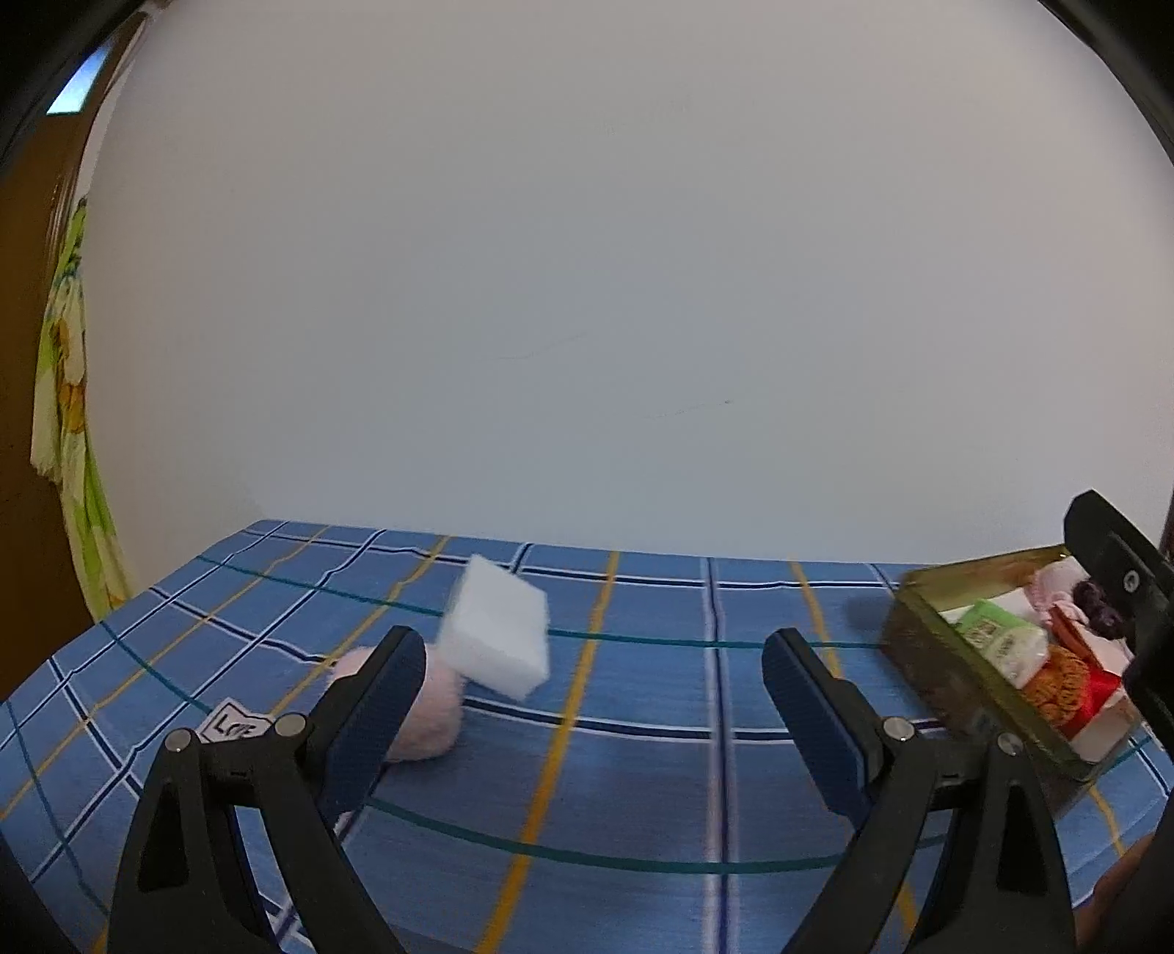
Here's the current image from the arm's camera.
**Question:** Looking at the gripper camera image, is the white sponge block at 495,621 narrower than 3 inches? (yes/no)
**Answer:** yes

**Question:** Relative to the white sponge block at 495,621, where is the pink fluffy cloth at 430,730 along the camera's left/right, up/down and forward/back axes? Answer in inches. Positive means right and down and forward.
**Answer:** [-0.7, 1.4, -2.3]

